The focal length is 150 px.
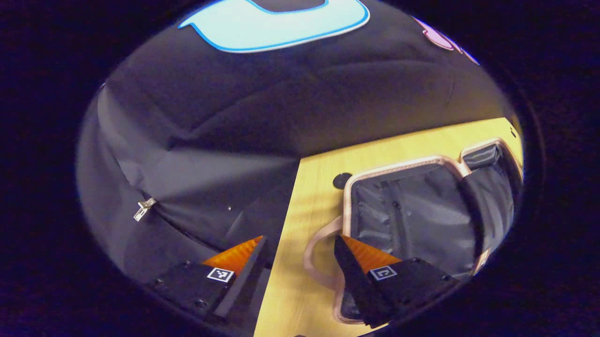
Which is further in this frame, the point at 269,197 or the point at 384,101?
the point at 269,197

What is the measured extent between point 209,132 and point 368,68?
1.208 ft

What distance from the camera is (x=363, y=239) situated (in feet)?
0.617

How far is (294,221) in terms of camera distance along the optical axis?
0.340 meters

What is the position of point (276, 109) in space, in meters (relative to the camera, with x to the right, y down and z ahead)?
(-0.045, -0.136, 0.267)

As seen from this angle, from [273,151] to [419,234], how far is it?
39.7cm

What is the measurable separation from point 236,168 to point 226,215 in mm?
186

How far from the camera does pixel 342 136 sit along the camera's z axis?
34.9cm

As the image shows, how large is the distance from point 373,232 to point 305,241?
15.2 centimetres

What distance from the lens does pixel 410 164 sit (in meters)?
0.226

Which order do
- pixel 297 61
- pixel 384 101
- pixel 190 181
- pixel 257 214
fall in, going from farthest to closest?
pixel 257 214 > pixel 190 181 > pixel 384 101 > pixel 297 61

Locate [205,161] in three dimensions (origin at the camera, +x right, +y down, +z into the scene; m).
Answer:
(-0.265, -0.033, 0.359)

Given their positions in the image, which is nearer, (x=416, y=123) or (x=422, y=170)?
(x=422, y=170)

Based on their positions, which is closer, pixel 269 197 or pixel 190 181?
pixel 190 181

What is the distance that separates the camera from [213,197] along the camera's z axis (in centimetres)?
40.1

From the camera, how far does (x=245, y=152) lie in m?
0.396

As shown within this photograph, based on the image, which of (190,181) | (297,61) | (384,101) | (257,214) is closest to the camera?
(297,61)

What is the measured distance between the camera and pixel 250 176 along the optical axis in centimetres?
44.9

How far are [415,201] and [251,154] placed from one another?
0.410 m

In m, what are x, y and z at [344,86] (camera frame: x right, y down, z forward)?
(0.079, -0.172, 0.218)

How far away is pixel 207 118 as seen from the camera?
26.2 centimetres

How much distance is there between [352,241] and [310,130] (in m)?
0.278

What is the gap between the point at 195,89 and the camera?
0.194 m
